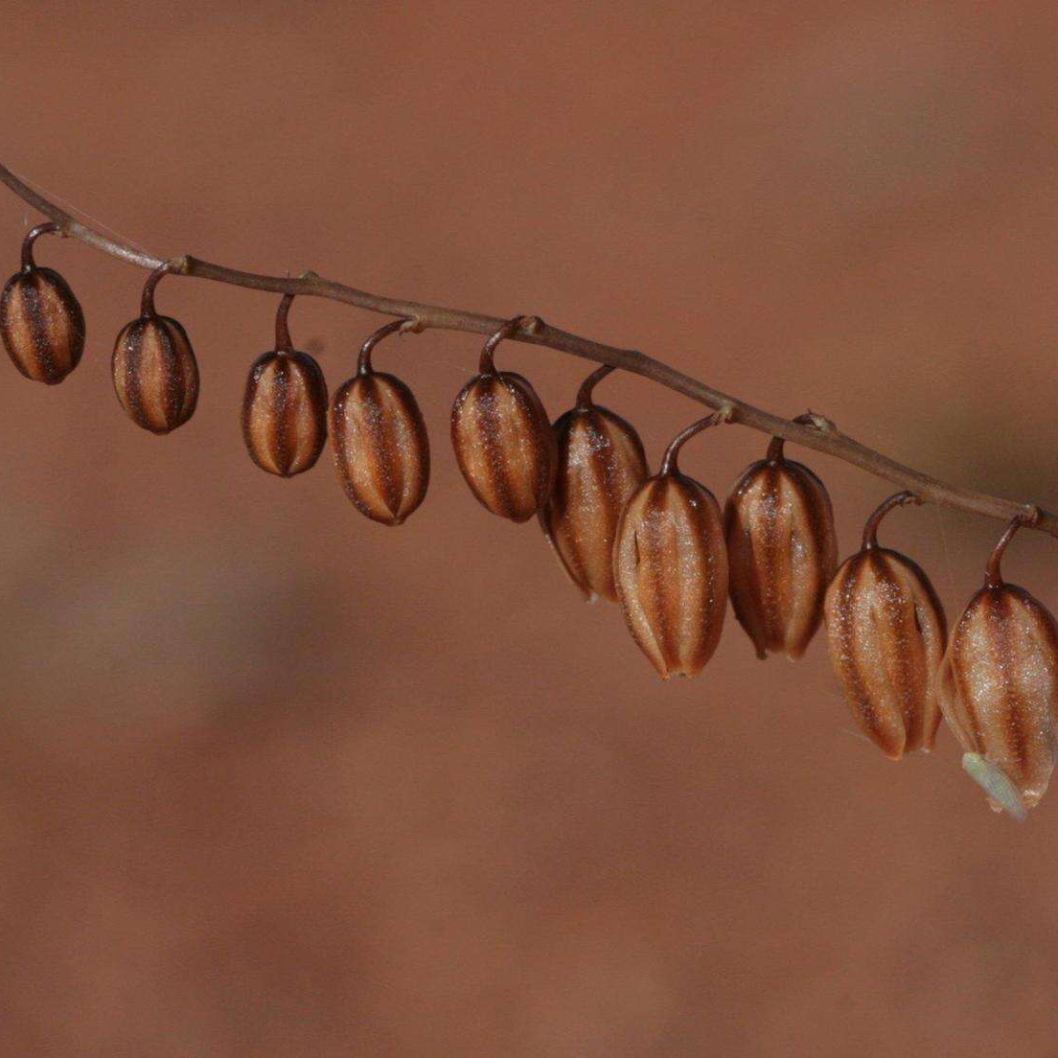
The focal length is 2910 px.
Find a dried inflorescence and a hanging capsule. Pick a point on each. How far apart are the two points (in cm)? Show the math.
Dried inflorescence: pixel (732, 567), depth ≈ 17.5 cm
Hanging capsule: pixel (591, 490), depth ≈ 17.5 cm
Gap across the image ≈ 1.0 cm
Depth gap = 17.5 - 17.5 = 0.0 cm
Distance = √(gap across the image² + depth gap²) = √(1.0² + 0.0²) = 1.0 cm
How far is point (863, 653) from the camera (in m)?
0.17
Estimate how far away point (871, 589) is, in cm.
17.1
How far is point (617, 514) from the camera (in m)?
0.17
